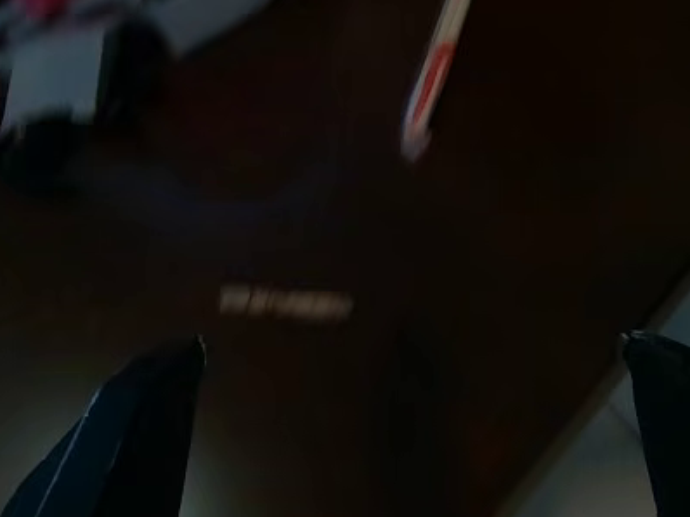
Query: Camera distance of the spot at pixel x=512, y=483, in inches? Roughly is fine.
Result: 8 inches
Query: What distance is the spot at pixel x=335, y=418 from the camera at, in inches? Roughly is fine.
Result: 9 inches
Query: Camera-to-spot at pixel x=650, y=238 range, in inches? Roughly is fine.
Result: 9 inches
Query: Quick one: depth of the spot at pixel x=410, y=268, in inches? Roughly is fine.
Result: 10 inches
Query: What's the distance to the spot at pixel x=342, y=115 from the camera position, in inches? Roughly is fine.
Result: 12 inches
